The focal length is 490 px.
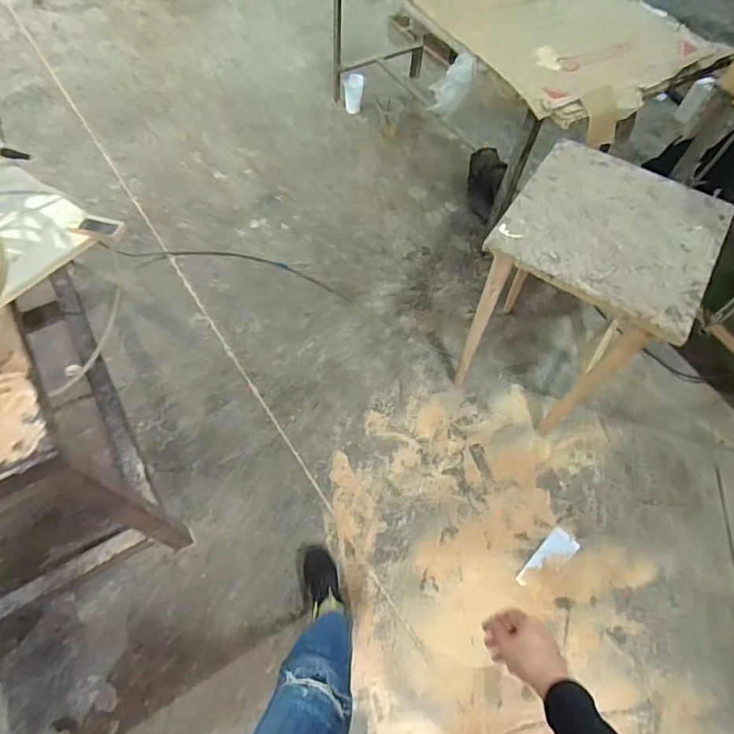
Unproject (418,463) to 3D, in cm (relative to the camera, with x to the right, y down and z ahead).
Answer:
(15.9, 29.7, 150.8)

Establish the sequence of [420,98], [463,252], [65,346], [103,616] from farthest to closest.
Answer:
[420,98], [463,252], [65,346], [103,616]

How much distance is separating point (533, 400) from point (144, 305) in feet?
4.603

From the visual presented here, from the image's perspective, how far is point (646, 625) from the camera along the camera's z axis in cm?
130.7

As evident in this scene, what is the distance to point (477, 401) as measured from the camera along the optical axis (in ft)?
5.365

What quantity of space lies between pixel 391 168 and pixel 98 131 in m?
1.338

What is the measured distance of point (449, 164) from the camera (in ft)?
7.669

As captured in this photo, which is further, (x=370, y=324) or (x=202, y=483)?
(x=370, y=324)

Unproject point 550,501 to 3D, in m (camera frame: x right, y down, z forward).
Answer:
(0.547, 0.401, 1.465)

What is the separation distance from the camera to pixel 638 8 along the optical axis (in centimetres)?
157.9

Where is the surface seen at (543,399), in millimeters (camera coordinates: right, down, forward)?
(582, 108, 1620)

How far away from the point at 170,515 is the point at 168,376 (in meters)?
0.472

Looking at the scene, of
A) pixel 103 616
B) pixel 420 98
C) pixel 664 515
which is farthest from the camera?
pixel 420 98

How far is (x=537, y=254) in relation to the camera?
1.067 metres

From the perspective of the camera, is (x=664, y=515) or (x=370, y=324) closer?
(x=664, y=515)

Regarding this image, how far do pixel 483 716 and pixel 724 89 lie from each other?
1626mm

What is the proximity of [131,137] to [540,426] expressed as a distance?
84.30 inches

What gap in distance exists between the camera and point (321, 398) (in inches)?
62.59

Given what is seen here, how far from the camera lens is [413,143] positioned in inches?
91.83

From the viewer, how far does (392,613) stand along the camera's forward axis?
1.298 metres

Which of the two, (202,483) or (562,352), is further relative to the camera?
(562,352)

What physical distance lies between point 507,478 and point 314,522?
598mm

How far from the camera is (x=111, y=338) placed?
167.5 cm
